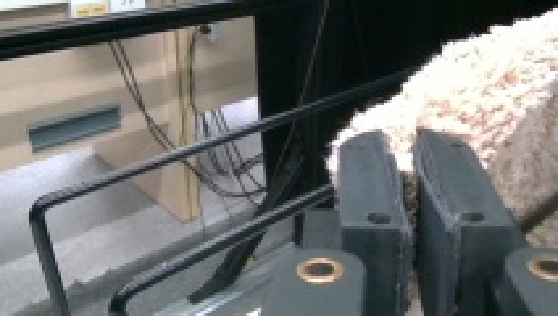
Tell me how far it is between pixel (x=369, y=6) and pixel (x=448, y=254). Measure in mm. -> The distance of pixel (x=369, y=6) from pixel (x=448, y=254) is about 1308 mm.
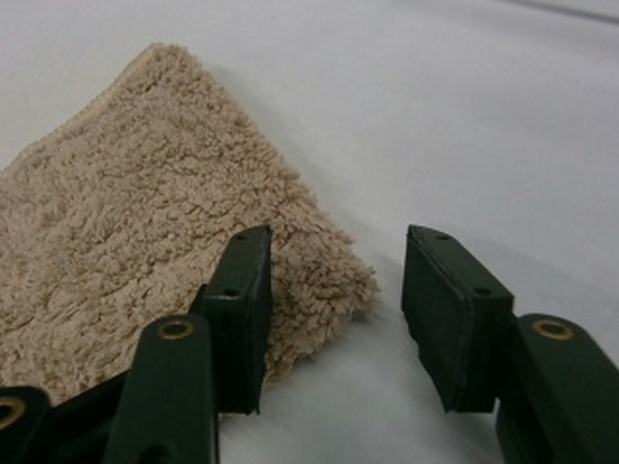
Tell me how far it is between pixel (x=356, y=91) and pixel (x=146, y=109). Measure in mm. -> The distance of pixel (x=356, y=91) from pixel (x=146, y=109) is about 76 mm.
